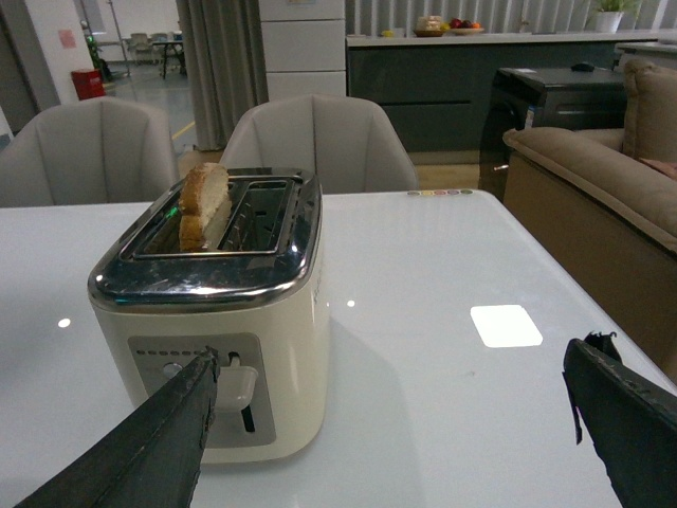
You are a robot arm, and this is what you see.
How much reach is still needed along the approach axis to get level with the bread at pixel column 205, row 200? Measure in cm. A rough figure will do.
About 23 cm
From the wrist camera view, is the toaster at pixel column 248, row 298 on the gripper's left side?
Yes
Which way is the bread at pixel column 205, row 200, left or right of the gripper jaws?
Left
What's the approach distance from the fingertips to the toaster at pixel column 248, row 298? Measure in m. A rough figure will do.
About 0.13 m
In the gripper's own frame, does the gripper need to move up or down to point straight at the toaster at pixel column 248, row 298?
Down
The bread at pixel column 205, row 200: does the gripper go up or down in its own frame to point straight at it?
Down
